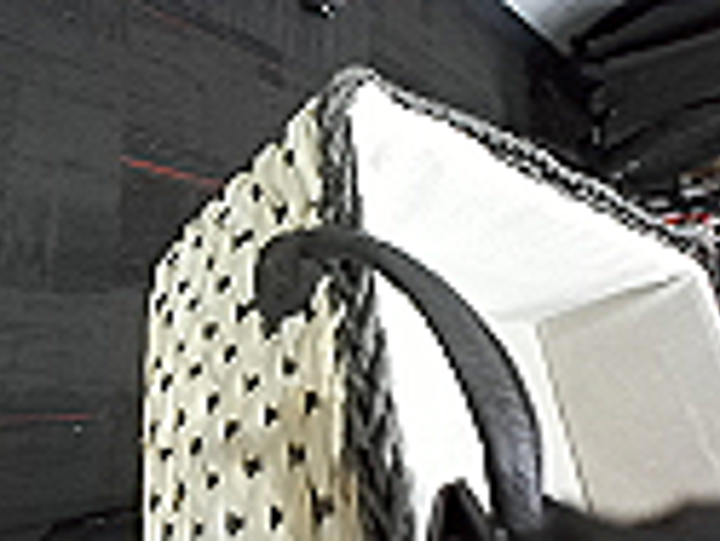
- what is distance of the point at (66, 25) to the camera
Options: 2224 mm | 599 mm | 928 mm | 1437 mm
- 928 mm
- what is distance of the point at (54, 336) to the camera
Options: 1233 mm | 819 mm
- 819 mm
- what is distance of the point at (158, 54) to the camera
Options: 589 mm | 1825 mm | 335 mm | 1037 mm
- 1037 mm
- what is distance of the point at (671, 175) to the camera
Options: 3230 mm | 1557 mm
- 1557 mm
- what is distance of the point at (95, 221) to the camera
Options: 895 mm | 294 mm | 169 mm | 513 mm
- 895 mm
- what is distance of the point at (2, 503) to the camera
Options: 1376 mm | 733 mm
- 733 mm
